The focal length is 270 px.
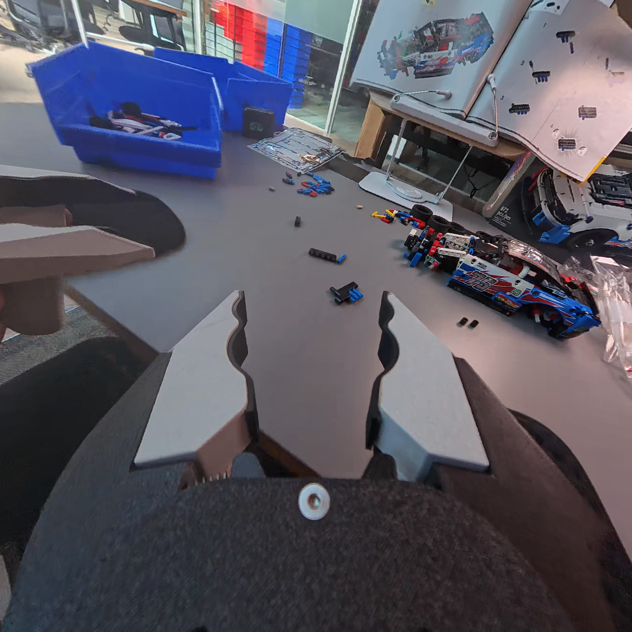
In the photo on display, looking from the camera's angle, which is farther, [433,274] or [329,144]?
[329,144]

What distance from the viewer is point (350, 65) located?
12.447ft

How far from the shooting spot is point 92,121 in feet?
1.388

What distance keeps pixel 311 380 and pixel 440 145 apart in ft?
6.301

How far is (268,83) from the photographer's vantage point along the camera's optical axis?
2.201 feet

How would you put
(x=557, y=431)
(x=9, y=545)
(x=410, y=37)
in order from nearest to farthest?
(x=9, y=545), (x=557, y=431), (x=410, y=37)

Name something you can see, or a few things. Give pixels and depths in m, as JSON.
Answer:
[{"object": "part-built race car", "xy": [506, 277], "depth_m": 0.372}, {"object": "small black-and-blue assembly", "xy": [346, 293], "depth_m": 0.320}, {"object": "blue pin", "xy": [342, 259], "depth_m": 0.373}]

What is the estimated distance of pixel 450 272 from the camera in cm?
42.6

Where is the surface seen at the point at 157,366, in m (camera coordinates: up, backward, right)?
(-0.016, -0.084, -0.051)

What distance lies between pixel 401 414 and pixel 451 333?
0.967 ft

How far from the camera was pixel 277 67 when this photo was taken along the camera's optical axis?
4073 millimetres

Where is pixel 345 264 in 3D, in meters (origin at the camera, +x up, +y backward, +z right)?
(0.072, -0.375, 0.041)

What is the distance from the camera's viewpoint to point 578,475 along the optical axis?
8.30 inches

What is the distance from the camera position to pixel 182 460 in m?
0.060

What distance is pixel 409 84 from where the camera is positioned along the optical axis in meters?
0.499

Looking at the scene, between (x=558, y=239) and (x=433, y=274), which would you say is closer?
(x=433, y=274)

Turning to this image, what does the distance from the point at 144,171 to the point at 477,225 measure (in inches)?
27.04

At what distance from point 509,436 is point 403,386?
0.088 ft
